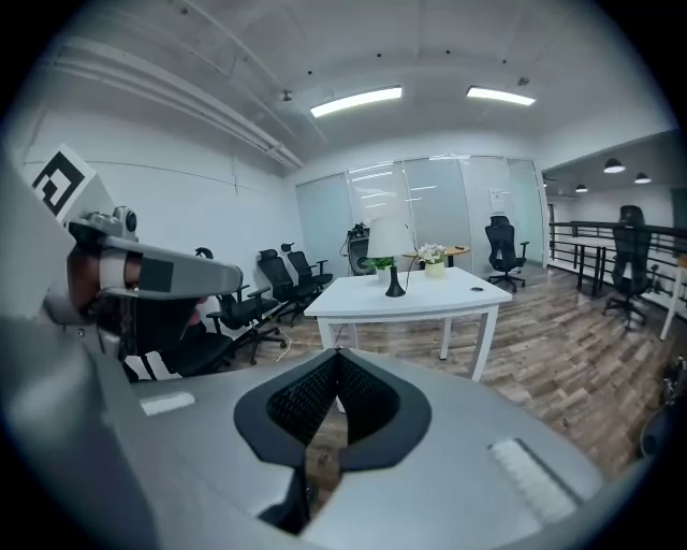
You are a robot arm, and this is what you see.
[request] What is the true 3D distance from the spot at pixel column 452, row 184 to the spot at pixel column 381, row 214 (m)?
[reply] 1.38 meters
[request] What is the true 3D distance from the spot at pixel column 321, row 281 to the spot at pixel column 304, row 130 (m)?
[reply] 3.13 meters
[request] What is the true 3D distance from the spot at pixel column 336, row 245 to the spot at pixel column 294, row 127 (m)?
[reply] 2.61 meters
